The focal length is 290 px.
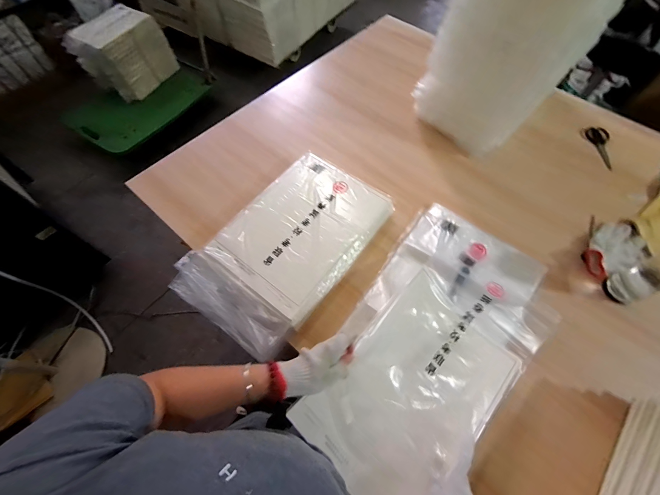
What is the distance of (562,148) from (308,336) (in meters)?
0.951

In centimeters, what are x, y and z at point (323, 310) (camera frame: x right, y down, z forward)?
(-1.4, 13.9, 64.5)

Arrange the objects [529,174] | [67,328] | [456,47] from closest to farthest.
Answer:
[456,47] < [529,174] < [67,328]

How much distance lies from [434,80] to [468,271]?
0.533 meters

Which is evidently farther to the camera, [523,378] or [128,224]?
[128,224]

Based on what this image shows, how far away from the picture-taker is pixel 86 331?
1.443m

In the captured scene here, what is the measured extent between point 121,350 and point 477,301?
1.607m

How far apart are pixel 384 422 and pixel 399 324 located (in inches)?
6.25

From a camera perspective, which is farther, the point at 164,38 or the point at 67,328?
the point at 164,38

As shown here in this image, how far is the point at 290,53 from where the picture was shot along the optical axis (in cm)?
215.0

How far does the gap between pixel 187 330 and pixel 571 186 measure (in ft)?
5.351

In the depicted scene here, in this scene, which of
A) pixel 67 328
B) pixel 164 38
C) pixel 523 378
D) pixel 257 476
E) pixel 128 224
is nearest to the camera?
pixel 257 476

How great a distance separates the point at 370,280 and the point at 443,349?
208 mm

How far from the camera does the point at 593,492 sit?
19.24 inches

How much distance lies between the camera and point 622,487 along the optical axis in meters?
0.458

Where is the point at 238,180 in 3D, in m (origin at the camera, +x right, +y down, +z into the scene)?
(-0.260, -0.189, 0.832)

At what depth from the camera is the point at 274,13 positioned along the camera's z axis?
6.084 ft

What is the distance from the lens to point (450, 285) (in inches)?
24.75

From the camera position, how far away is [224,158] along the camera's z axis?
2.773ft

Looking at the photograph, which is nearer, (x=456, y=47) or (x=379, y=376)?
(x=379, y=376)

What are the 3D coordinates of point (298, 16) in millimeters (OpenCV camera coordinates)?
(-216, -1564, 1992)

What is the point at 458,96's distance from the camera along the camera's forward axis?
79.4 cm

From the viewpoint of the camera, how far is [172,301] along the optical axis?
146.6 cm
